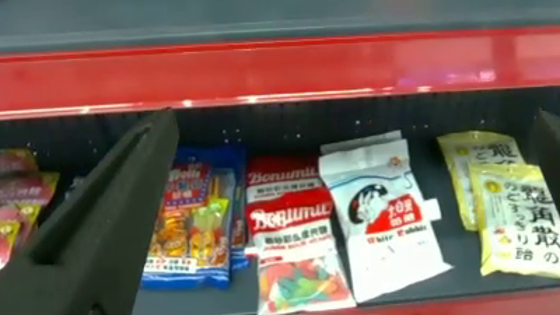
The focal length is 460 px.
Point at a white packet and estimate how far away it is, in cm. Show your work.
Pixel: (396, 259)
Endpoints: (356, 149), (404, 286)
Span in the image = √((404 − 356)² + (286 − 149)²) = 145 px
Physical span ≈ 21.2 cm
Distance = focal length × physical span / span in the image = 460 × 21.2 / 145 = 67.3 cm
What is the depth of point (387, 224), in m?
0.65
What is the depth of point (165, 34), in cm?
29.0
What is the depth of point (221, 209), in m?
0.67
